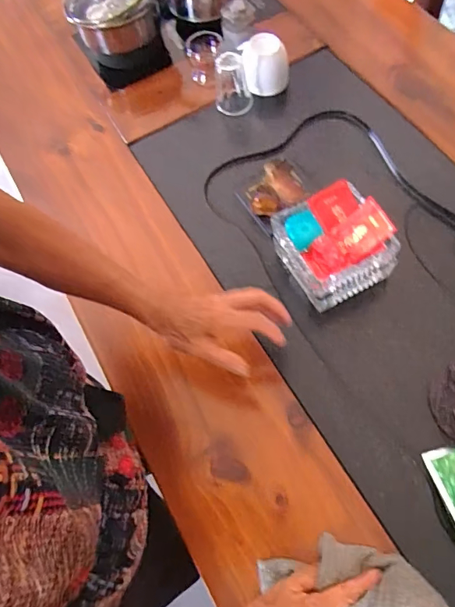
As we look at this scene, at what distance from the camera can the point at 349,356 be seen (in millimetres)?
558

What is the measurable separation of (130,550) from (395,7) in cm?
98.1

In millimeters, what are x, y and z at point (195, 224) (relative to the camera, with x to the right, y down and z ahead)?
(-45, -117, 677)

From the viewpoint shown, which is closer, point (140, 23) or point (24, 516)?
point (24, 516)

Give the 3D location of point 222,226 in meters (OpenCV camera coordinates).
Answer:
(-0.005, -0.112, 0.670)

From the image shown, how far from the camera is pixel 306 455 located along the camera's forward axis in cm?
50.3

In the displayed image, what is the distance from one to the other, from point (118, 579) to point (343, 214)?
48.2 centimetres

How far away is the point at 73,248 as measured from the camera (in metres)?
0.453

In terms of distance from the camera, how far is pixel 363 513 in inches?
18.25

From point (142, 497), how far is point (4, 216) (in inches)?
12.04

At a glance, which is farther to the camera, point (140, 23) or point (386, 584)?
point (140, 23)

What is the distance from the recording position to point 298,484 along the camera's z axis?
0.487 m

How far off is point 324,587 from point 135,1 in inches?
35.94

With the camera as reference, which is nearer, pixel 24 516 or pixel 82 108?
pixel 24 516

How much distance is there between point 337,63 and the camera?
0.801 metres

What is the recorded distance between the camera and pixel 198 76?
80.0cm

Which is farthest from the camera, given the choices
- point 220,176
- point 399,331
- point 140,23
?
point 140,23

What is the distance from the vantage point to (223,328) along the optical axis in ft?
1.540

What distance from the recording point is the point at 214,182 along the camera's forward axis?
70.5 cm

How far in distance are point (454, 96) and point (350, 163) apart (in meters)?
0.233

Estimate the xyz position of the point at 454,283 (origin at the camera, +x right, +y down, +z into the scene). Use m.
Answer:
(0.313, -0.027, 0.597)

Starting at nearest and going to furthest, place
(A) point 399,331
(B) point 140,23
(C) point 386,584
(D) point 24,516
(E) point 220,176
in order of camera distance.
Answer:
1. (D) point 24,516
2. (C) point 386,584
3. (A) point 399,331
4. (E) point 220,176
5. (B) point 140,23

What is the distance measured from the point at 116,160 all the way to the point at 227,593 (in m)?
0.640
